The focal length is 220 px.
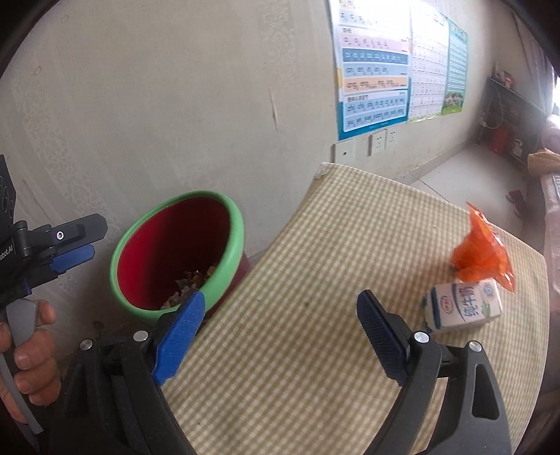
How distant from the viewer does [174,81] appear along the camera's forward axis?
0.944ft

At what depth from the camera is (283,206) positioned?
660mm

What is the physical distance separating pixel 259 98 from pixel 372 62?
0.380m

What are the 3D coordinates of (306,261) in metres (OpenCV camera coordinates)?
(0.033, 0.035, 0.281)

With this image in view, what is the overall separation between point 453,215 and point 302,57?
0.455 meters

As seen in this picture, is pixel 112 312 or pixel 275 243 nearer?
pixel 275 243

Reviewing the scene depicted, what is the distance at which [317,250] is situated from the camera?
0.946 feet

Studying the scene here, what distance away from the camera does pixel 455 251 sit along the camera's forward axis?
0.217 m

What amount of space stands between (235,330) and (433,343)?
0.218m

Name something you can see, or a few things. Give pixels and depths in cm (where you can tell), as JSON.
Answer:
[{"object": "white milk carton", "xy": [462, 308]}, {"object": "green checked cloth", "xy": [333, 263], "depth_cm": 27.2}, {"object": "orange wrapper", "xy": [481, 249]}]

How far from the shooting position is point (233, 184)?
1.698 feet

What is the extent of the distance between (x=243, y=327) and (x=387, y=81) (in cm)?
77.5

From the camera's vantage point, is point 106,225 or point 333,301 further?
point 333,301

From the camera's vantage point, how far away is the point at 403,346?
0.210 feet

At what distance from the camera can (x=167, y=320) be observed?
0.265ft

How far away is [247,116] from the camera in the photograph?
415 millimetres

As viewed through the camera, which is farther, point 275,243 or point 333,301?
point 275,243

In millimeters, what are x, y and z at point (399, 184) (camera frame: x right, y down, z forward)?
(220, -95, 348)
